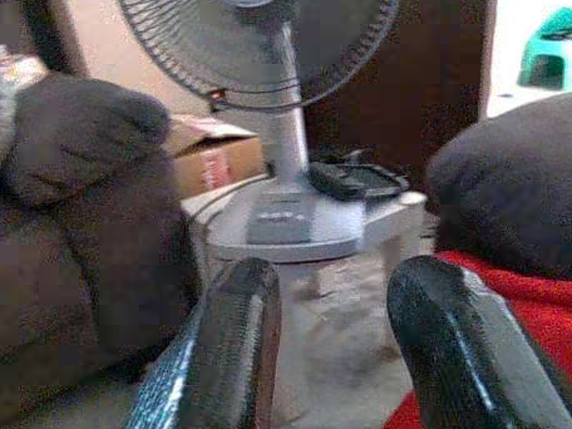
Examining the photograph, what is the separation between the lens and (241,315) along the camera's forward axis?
0.073 m

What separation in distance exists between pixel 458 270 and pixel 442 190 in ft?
1.425

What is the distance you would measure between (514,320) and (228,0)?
542mm

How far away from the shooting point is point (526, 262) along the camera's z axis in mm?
431

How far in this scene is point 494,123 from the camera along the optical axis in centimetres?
50.1

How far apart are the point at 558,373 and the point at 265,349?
0.039m

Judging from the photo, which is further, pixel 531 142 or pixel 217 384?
pixel 531 142

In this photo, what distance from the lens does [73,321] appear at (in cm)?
87.5

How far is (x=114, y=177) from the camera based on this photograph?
0.856m

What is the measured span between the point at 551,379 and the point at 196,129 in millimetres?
1051

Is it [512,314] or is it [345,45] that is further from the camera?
[345,45]

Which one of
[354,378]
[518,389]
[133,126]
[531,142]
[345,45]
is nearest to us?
[518,389]

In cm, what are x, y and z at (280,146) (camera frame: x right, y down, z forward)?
(-0.8, -10.8, 82.1)

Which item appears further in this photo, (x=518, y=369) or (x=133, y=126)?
(x=133, y=126)

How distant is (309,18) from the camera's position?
24.66 inches

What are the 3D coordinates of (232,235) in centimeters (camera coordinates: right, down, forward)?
(-7.9, 3.2, 76.6)

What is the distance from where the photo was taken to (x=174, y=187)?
0.930 m

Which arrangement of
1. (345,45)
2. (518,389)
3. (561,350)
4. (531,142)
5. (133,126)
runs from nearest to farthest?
(518,389)
(561,350)
(531,142)
(345,45)
(133,126)

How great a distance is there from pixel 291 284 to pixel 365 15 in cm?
39.0

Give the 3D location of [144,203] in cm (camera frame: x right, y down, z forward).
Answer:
(-24.5, -1.7, 89.5)

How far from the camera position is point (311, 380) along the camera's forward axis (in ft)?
3.168

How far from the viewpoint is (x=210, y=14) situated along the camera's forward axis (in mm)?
620
